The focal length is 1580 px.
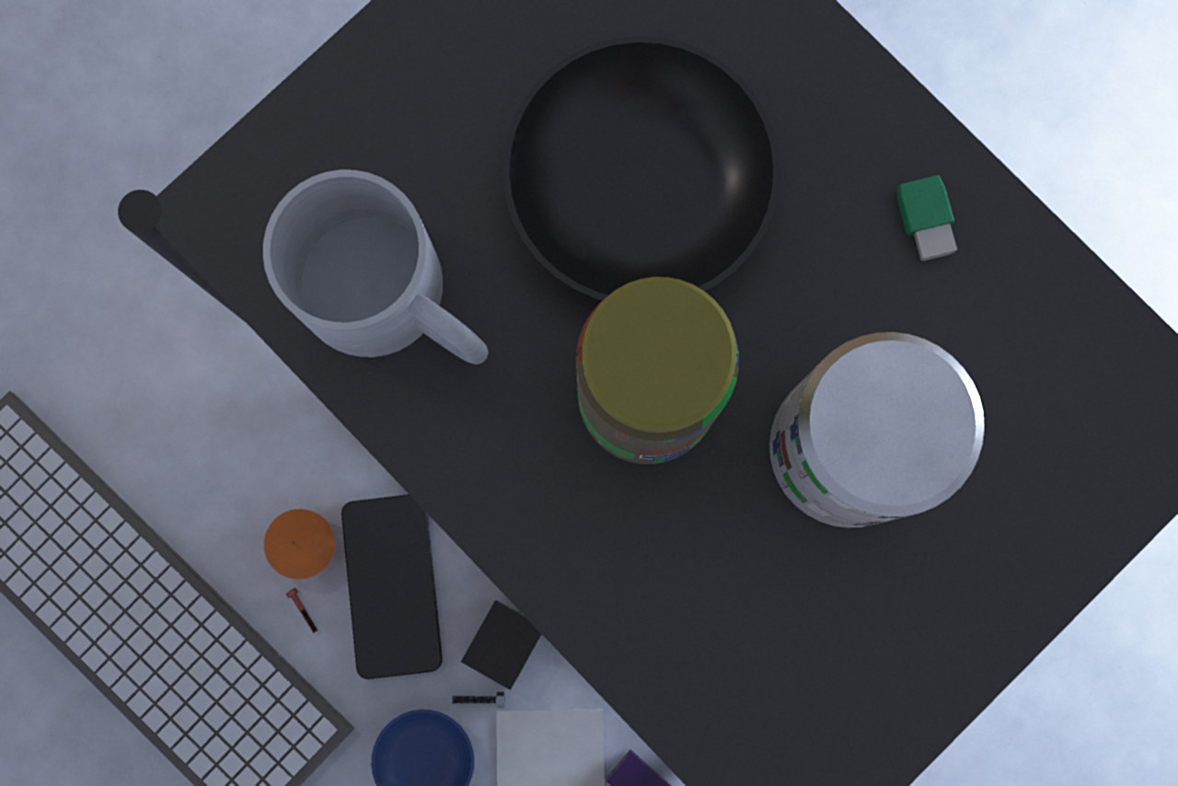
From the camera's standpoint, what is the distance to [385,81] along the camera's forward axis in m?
0.758

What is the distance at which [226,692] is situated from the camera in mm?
1386

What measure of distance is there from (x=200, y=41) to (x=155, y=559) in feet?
1.578

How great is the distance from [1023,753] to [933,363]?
0.866 m

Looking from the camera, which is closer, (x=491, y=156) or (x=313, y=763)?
(x=491, y=156)

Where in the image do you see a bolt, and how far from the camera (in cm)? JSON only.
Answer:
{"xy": [302, 608], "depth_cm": 140.1}

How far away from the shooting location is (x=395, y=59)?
0.759 metres

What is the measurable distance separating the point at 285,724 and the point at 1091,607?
72.0 centimetres

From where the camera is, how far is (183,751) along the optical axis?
1.376 metres

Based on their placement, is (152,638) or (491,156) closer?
(491,156)

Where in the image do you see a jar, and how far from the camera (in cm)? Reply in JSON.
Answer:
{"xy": [654, 369], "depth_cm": 60.2}

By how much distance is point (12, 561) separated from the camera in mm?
1400

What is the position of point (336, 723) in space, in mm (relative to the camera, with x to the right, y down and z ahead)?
(-221, 289, 1382)

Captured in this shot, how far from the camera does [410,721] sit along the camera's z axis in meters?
1.385

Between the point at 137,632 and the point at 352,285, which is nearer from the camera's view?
the point at 352,285

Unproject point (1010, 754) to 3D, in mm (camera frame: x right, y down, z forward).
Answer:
(371, 318, 1392)

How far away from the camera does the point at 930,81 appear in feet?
4.821

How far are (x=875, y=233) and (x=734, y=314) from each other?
7.8cm

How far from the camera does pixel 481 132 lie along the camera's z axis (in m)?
0.755
